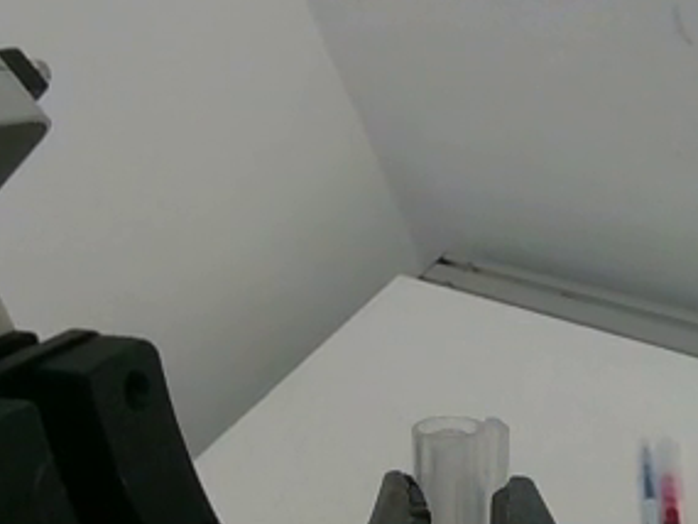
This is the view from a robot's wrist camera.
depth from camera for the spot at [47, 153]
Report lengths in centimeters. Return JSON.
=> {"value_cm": 76.7}
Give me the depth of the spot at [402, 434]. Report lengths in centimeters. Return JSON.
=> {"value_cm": 69.6}
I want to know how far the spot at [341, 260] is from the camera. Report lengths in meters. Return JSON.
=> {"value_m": 0.949}
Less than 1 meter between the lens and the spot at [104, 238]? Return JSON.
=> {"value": true}
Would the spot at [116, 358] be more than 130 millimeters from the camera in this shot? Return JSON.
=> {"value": true}
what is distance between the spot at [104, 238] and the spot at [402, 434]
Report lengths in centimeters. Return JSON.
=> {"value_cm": 29.3}
